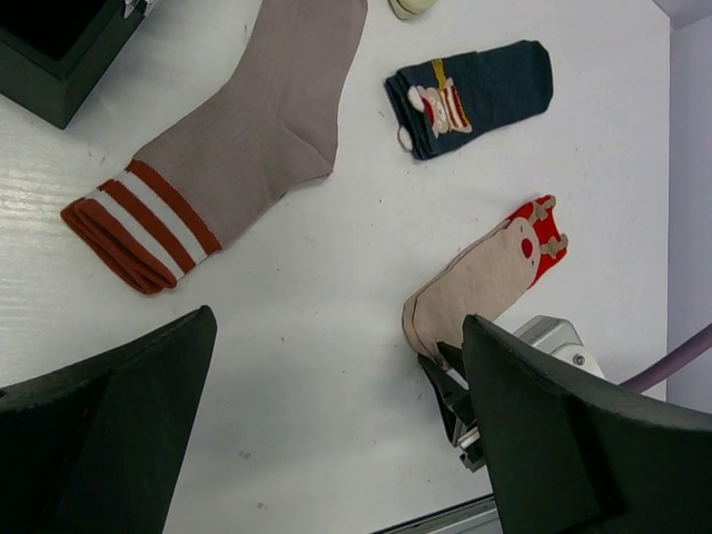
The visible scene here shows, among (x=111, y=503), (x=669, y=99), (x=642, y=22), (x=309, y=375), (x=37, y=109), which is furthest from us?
(x=669, y=99)

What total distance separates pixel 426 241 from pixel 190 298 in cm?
21.5

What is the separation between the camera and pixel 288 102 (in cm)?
31.6

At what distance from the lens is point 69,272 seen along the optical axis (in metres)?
0.247

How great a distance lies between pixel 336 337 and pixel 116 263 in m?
0.166

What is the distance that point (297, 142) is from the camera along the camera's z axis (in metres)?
0.316

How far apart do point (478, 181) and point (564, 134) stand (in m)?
0.183

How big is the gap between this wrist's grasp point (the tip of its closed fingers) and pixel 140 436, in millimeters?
69

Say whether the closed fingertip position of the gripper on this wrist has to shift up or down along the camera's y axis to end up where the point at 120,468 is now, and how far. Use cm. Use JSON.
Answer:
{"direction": "down", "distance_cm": 2.4}

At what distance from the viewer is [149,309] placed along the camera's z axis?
10.62 inches

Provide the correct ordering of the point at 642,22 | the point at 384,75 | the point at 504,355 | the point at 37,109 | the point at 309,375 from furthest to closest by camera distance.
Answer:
1. the point at 642,22
2. the point at 384,75
3. the point at 309,375
4. the point at 37,109
5. the point at 504,355

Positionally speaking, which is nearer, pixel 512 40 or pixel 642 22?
pixel 512 40

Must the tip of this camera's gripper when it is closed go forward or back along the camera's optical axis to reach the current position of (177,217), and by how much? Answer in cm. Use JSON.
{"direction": "forward", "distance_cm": 12.3}

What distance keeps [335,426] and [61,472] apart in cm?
28.8

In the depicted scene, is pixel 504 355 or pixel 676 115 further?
pixel 676 115

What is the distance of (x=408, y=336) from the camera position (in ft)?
1.266

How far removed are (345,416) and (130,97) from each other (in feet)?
0.897

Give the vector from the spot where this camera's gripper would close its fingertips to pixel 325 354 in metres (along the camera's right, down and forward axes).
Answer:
(-0.017, 0.048, 0.191)

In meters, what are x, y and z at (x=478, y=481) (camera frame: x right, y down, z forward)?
(0.127, 0.215, 0.440)

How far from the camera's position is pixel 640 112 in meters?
0.661

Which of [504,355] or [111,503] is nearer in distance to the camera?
[111,503]

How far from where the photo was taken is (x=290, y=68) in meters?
0.320

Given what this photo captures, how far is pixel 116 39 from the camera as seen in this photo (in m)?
0.231

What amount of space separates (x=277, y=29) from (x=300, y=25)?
0.021 meters

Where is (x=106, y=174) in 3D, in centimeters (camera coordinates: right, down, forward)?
(-14.8, -5.7, 25.8)

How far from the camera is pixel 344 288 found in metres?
0.351

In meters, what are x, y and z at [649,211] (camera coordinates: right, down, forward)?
(0.460, -0.090, 0.672)
